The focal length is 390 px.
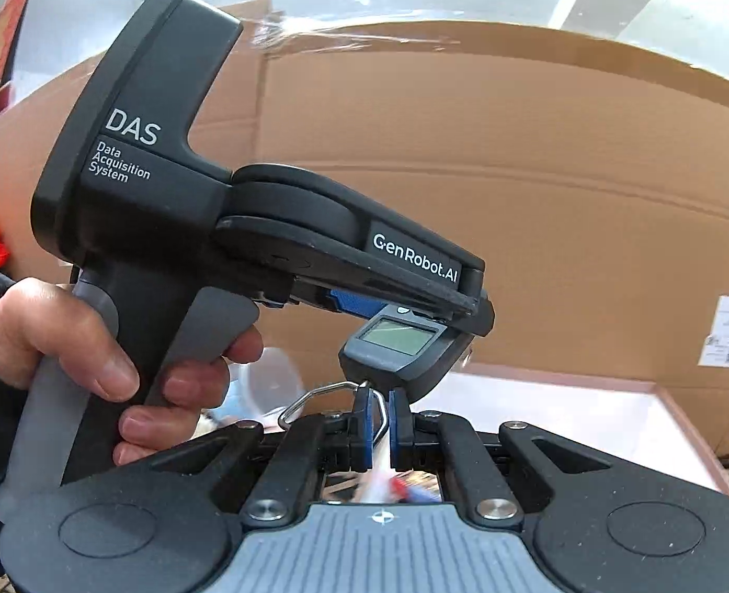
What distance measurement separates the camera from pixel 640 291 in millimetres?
342

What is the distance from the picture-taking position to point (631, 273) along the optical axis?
1.119ft

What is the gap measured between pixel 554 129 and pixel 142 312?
0.380 metres

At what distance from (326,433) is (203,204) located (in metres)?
0.066

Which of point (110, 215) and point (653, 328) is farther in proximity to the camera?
point (653, 328)

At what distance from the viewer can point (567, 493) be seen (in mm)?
56

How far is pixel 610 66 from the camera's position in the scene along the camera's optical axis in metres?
0.296

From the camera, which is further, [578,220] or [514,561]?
[578,220]

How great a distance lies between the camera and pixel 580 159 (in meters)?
0.330

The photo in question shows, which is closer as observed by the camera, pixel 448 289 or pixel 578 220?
pixel 448 289

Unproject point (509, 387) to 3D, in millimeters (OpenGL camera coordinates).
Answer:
(158, -100, -402)

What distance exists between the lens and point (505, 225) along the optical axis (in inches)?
14.50

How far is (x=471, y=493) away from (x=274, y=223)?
0.072 m

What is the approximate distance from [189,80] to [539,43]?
37.8 cm

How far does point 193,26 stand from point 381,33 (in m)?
0.346

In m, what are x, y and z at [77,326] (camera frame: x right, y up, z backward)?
(-0.078, -0.008, -0.085)

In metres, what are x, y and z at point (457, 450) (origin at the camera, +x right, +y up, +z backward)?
(0.020, -0.033, -0.078)

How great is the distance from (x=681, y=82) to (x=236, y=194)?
0.467 m

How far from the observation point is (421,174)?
1.242 feet

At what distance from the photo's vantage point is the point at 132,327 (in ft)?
0.341

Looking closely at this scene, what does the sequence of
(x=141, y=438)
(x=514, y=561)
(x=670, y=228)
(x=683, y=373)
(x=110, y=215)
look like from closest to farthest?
(x=514, y=561), (x=110, y=215), (x=141, y=438), (x=670, y=228), (x=683, y=373)

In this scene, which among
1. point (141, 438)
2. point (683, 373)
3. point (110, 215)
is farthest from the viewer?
point (683, 373)

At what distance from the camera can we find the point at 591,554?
4.0 centimetres
